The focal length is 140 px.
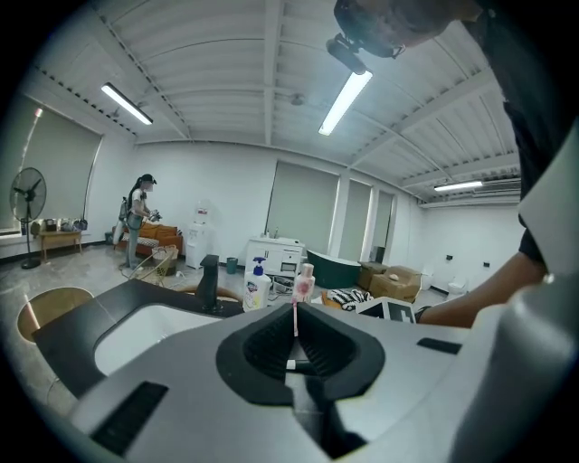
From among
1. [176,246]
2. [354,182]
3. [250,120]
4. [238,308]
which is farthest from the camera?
[354,182]

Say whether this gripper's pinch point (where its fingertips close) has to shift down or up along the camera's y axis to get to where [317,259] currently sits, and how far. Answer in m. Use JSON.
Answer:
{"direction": "down", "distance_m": 0.468}

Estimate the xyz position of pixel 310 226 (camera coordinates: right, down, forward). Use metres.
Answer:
(0.453, -0.133, 3.108)

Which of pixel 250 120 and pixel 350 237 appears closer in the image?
pixel 250 120

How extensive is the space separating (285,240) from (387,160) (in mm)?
2835

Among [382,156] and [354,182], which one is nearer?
[382,156]

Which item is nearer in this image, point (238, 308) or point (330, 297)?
point (238, 308)

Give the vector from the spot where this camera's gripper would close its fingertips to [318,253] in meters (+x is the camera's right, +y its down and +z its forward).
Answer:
(0.593, 0.410, 2.781)

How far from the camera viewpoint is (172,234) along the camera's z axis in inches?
91.86

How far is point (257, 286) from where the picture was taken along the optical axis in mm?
388

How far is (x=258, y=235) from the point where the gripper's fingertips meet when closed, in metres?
2.830

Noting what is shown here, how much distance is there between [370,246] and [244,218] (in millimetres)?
3166

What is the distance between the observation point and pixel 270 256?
239.9 cm

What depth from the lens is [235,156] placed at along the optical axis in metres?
2.617

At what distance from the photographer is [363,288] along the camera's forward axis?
255.2cm

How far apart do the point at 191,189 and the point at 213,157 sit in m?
0.839

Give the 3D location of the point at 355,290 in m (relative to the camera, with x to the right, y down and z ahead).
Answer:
(0.702, 0.634, 1.330)

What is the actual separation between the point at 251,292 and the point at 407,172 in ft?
13.196

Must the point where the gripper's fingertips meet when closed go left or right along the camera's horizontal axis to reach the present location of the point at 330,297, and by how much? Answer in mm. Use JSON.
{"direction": "right", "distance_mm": 406}

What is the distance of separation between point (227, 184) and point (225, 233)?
3.400 ft

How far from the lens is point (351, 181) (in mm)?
3144

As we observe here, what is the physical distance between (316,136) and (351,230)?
2281 millimetres

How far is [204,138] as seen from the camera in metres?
2.293

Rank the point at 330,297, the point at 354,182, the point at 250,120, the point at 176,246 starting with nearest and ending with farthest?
the point at 330,297 < the point at 250,120 < the point at 176,246 < the point at 354,182

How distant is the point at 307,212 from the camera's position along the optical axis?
3071 mm

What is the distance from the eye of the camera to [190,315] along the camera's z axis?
1.108ft

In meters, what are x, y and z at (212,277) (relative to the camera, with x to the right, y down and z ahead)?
(-0.250, 0.143, 0.386)
